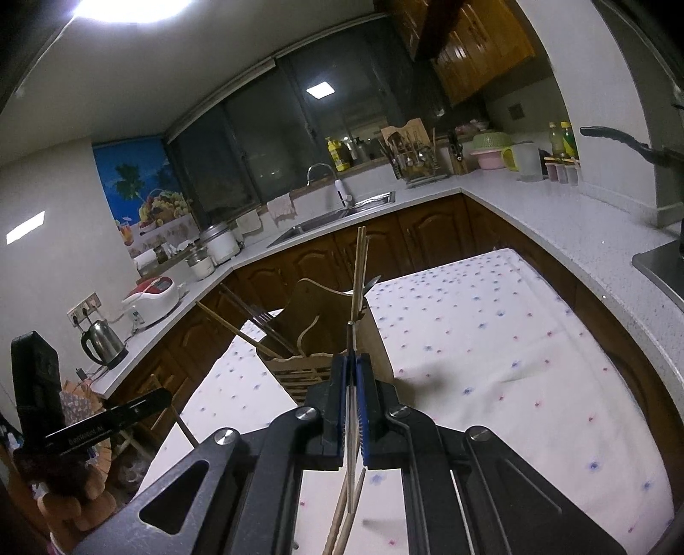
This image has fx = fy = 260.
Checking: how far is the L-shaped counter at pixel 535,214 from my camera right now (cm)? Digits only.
54.9
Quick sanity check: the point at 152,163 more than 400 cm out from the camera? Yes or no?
No
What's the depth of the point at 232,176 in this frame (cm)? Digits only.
200.9
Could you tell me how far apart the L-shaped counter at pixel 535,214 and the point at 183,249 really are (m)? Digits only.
2.223
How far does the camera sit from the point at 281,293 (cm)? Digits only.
160.9
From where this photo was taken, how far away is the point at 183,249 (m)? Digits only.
1.814
